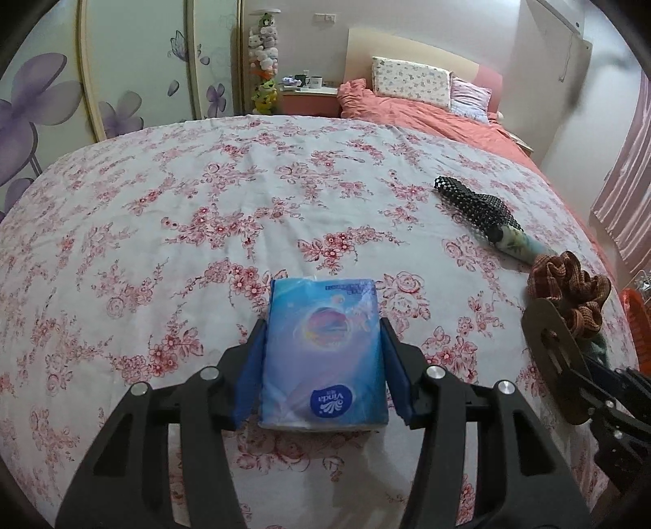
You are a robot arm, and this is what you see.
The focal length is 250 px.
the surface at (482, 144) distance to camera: 1187 mm
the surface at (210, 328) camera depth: 122 mm
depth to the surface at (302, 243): 167 mm
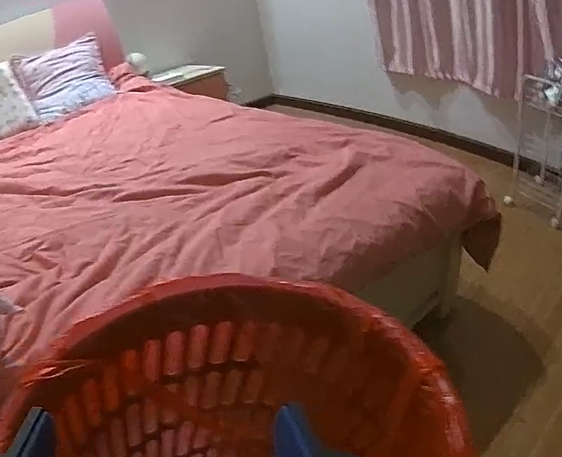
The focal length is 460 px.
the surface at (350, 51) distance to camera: 2626 mm
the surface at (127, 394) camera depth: 320 mm
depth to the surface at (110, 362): 304 mm
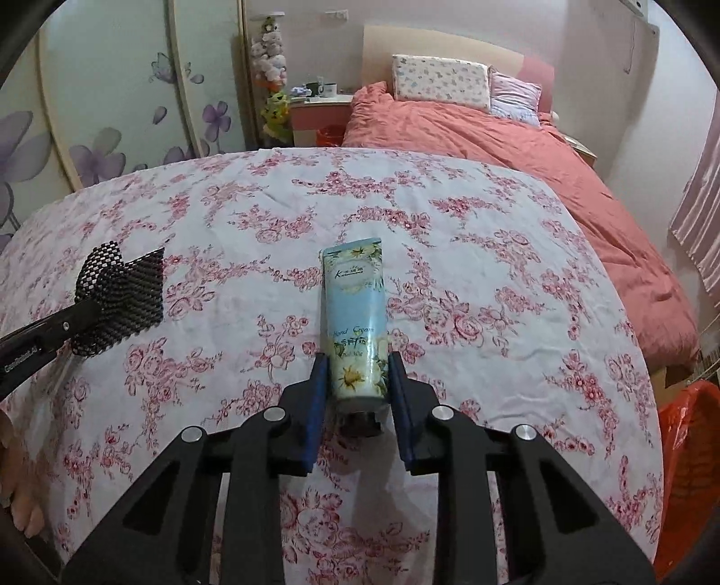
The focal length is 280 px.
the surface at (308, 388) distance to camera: 89 mm
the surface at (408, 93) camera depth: 1385 mm
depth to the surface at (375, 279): 136 mm
